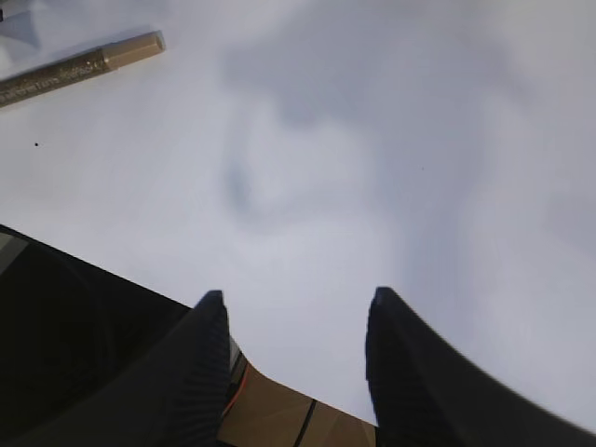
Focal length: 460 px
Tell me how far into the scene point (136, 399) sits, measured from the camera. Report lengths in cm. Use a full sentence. From where the picture was taken, point (136, 399) is about 7.1 centimetres away.
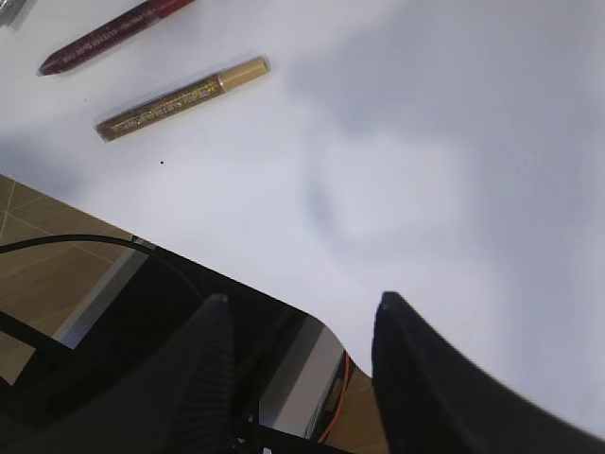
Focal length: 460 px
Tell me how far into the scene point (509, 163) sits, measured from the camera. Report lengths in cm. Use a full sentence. From where the picture was taken, point (509, 163) is about 29.3 centimetres away.
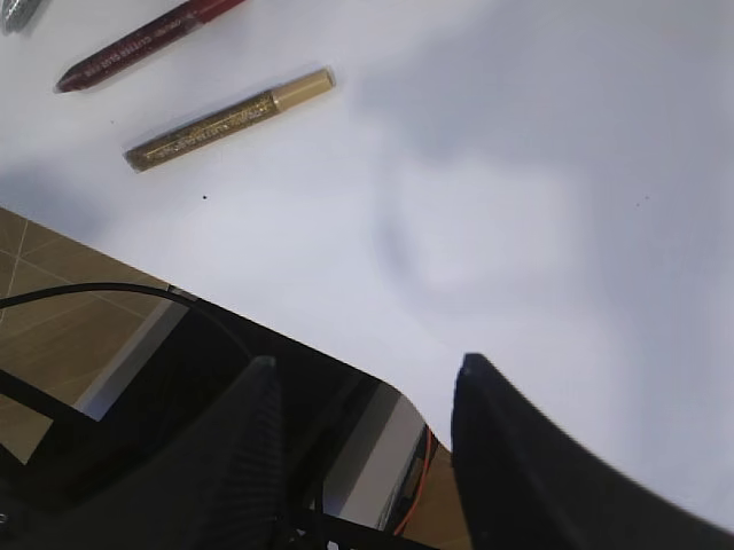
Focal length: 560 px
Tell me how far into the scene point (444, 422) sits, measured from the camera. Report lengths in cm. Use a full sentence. From where the picture was taken, point (444, 422) is about 32.8 centimetres away.
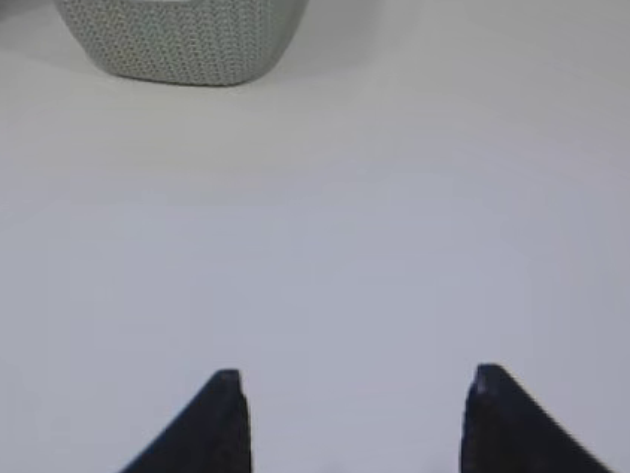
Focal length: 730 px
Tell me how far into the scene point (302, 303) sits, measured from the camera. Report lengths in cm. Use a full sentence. From where the picture was taken, point (302, 303) is about 39.2 centimetres away.
